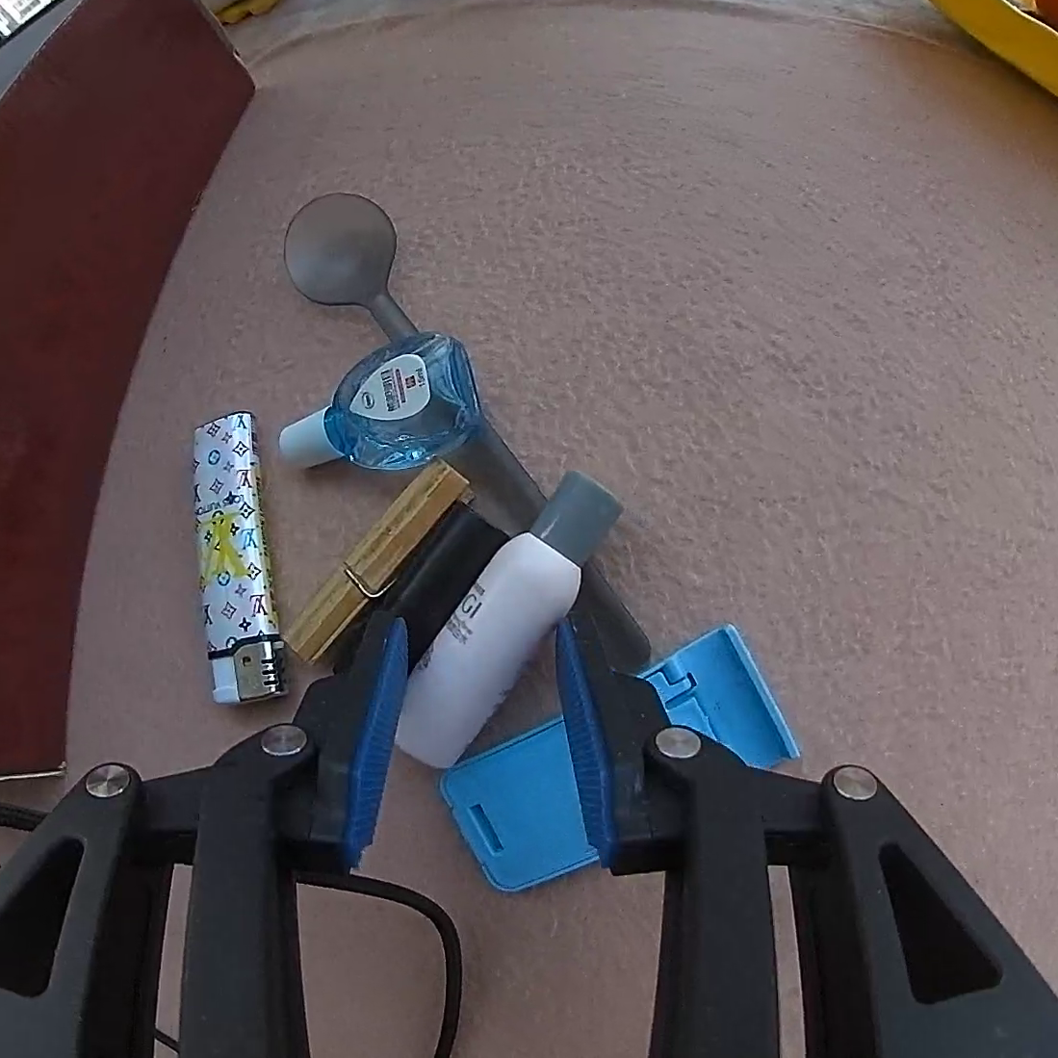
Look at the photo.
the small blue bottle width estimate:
3 centimeters
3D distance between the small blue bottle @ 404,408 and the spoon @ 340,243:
7 centimeters
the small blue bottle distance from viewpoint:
14 centimeters
